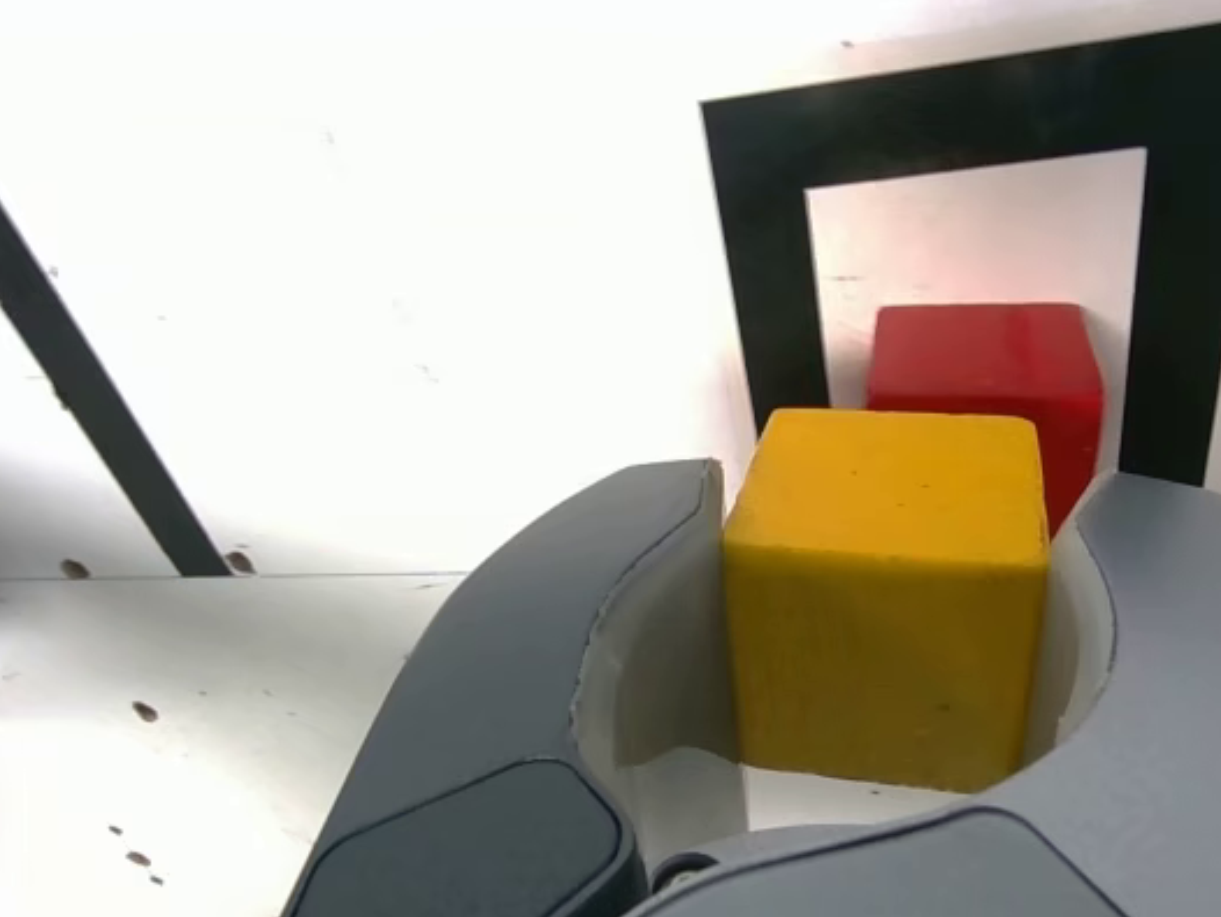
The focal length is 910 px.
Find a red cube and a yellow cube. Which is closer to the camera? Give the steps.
Red cube: pixel (1017, 360), depth ≈ 16.0 cm
Yellow cube: pixel (890, 697), depth ≈ 11.5 cm
Depths: 11.5 < 16.0
Answer: yellow cube
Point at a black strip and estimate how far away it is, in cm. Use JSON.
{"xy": [17, 279], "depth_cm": 22.4}
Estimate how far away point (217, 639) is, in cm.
29.5
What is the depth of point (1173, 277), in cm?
17.2
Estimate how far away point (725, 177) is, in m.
0.177
